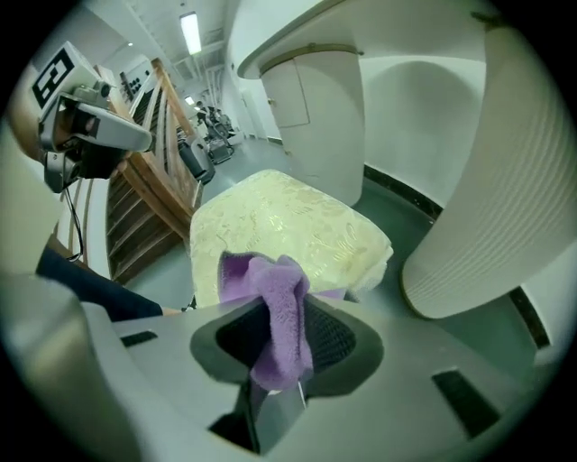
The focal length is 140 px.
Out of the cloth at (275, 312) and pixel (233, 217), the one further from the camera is pixel (233, 217).
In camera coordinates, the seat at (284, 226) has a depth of 7 inches.
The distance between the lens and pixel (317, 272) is 5 inches.
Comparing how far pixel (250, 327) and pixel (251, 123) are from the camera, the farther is pixel (251, 123).
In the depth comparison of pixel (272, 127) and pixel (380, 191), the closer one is pixel (380, 191).
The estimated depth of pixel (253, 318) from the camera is 3 inches.
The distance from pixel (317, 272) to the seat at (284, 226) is 3 inches.
